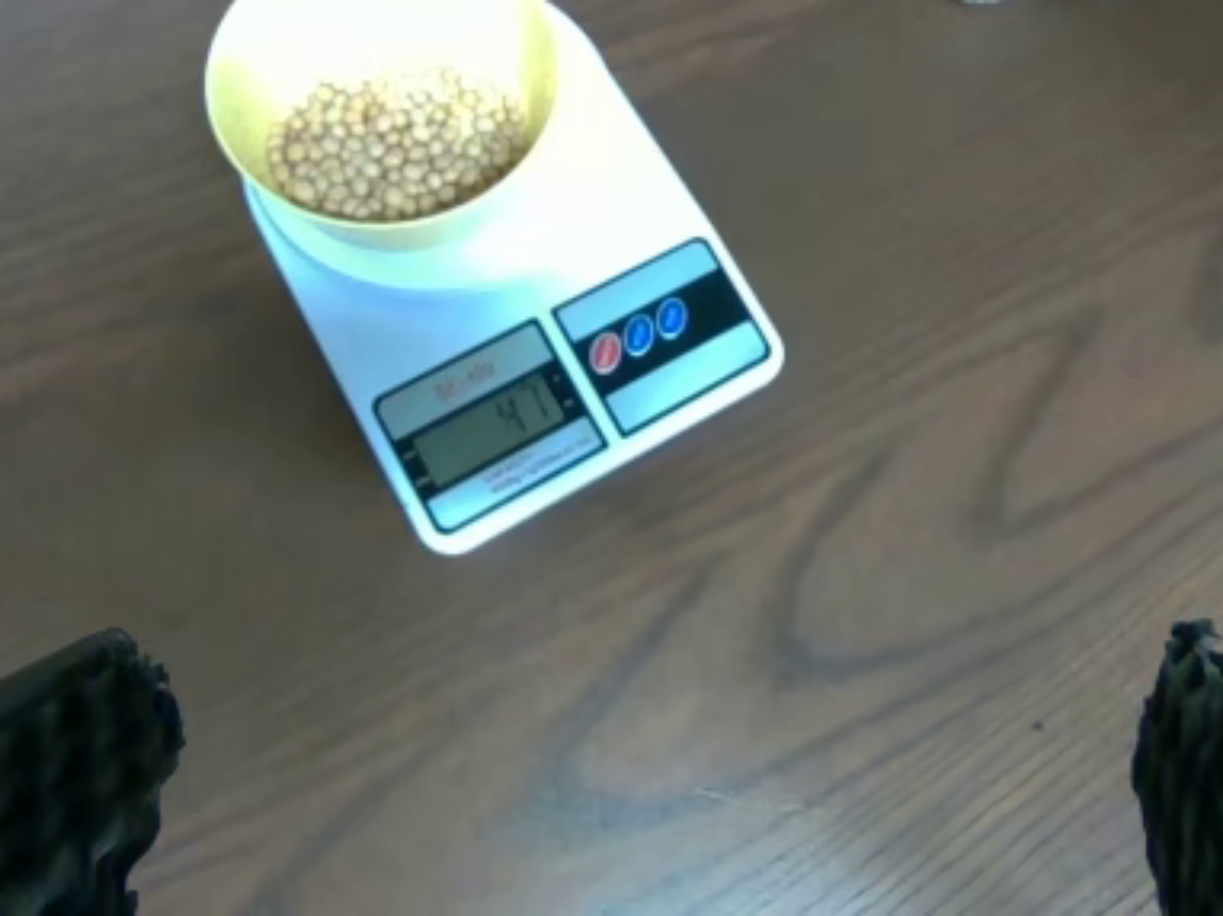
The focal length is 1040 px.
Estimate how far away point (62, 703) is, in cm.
8.0
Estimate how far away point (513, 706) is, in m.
0.353
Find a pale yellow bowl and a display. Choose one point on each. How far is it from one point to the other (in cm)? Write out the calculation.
Pale yellow bowl: at (379, 4), depth ≈ 38.3 cm
Display: at (520, 414), depth ≈ 37.3 cm
Offset in the image plane ≈ 16.0 cm
Depth offset = 38.3 - 37.3 = 1.0 cm
Distance = sqrt(offset in the image plane^2 + depth offset^2) = sqrt(16.0^2 + 1.0^2) = 16.0 cm
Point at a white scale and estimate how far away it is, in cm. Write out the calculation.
Pixel: (536, 344)
Opposite edges: (341, 379), (681, 186)
Span in the image = sqrt((681 - 341)^2 + (379 - 186)^2) = 391 px
Actual span ≈ 14.7 cm
Depth = focal length * actual span / span in the image = 1040 * 14.7 / 391 = 39.1 cm
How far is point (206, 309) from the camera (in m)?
0.395
